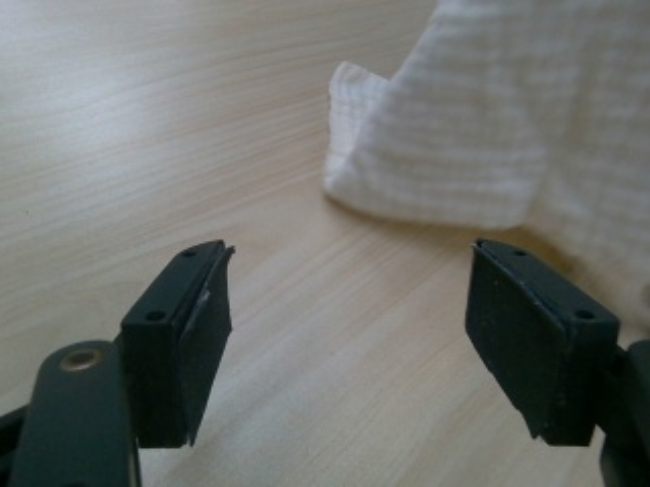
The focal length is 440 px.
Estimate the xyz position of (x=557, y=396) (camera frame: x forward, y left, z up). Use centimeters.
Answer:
(7.1, -3.7, -2.4)

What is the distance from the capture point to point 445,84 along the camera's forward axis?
18.5 centimetres

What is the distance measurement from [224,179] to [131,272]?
64 mm

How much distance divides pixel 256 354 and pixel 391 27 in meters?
0.308

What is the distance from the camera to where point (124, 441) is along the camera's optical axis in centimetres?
5.0

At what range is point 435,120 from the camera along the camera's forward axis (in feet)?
0.638

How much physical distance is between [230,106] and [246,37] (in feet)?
0.275

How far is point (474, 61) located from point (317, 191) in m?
0.087

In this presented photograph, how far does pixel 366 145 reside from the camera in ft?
0.679

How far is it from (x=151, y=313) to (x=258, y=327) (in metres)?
0.094

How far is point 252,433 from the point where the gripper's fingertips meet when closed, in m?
0.064

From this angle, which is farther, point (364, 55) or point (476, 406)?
point (364, 55)

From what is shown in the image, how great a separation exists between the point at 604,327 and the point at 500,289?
0.022 metres

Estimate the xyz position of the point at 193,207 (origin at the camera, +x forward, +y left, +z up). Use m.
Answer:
(0.190, 0.057, 0.016)

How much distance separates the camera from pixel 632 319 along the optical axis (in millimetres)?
206

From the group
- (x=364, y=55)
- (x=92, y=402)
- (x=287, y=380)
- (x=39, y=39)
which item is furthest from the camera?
(x=364, y=55)

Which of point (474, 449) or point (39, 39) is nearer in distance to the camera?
point (474, 449)

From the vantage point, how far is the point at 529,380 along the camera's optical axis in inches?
3.06

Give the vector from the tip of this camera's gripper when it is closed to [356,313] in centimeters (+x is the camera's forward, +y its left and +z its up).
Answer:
(6.2, -0.7, -2.0)

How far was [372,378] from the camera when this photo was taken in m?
0.159

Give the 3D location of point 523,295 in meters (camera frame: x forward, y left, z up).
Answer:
(0.080, -0.035, -0.009)

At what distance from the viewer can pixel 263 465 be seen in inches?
5.22

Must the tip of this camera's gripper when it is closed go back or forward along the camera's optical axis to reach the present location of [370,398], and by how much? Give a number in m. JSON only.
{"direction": "forward", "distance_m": 0.041}

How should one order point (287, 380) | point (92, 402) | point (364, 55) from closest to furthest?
point (92, 402)
point (287, 380)
point (364, 55)

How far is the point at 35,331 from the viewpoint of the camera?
0.462 ft

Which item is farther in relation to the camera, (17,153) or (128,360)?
(17,153)

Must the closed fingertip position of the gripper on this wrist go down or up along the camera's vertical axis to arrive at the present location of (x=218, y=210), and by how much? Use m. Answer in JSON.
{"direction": "up", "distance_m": 0.022}
